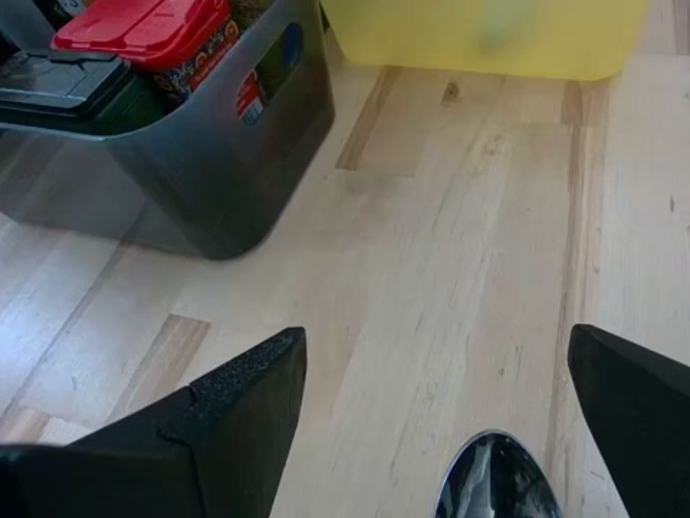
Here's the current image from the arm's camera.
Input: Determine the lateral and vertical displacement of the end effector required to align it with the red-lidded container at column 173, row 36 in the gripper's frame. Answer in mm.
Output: Move the gripper 93mm left and 76mm up.
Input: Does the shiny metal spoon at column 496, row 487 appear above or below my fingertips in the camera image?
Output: In the camera image, the shiny metal spoon at column 496, row 487 is below the fingertips.
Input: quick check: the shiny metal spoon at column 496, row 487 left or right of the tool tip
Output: right
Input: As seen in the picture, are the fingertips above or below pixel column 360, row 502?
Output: In the picture, the fingertips are above pixel column 360, row 502.
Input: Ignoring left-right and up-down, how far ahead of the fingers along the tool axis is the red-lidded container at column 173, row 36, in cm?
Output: The red-lidded container at column 173, row 36 is 9.3cm ahead.
